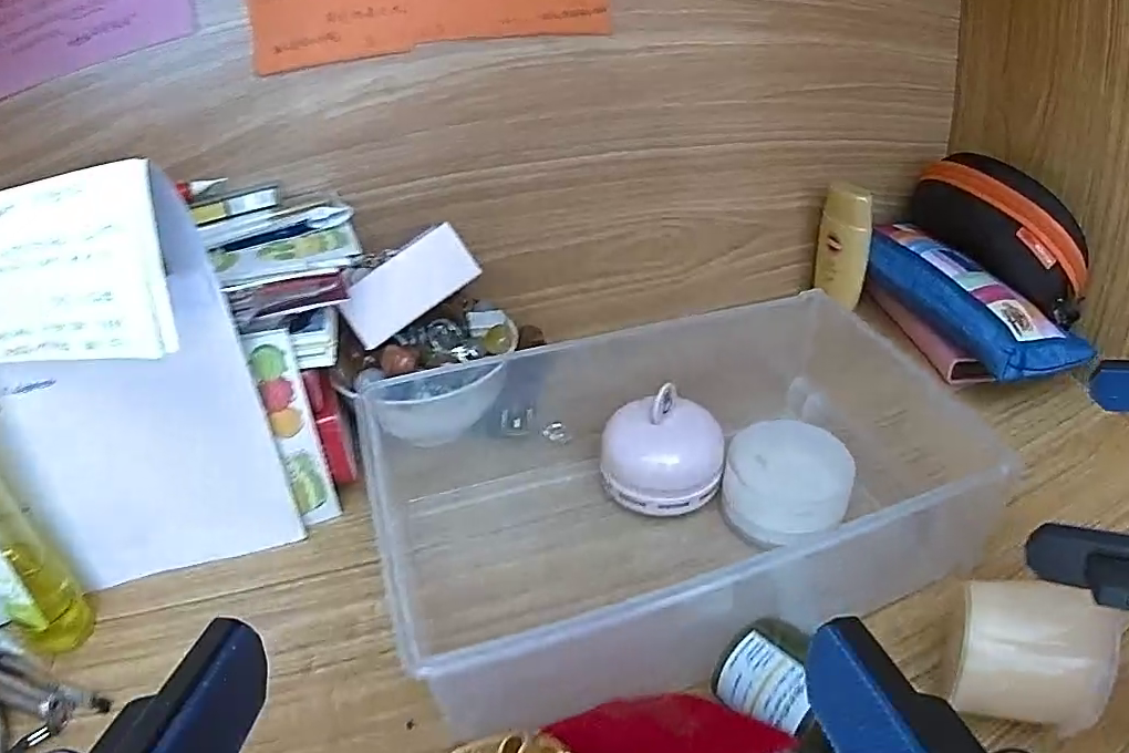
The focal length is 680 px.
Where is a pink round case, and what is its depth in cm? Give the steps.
Position in the image: (661, 458)
Edges: (661, 385), (661, 517)
Span in pixels = 517 - 385 = 132 px
Real span ≈ 6.3 cm
Distance = focal length * real span / span in pixels = 680 * 6.3 / 132 = 32.5 cm
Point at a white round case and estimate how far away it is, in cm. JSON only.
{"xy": [787, 481], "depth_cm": 30.4}
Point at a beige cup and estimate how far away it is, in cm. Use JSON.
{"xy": [1032, 653], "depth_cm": 19.1}
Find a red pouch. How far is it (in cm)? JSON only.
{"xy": [665, 746], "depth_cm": 18.3}
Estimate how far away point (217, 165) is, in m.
0.333
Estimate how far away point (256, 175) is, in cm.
34.5
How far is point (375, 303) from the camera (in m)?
0.339
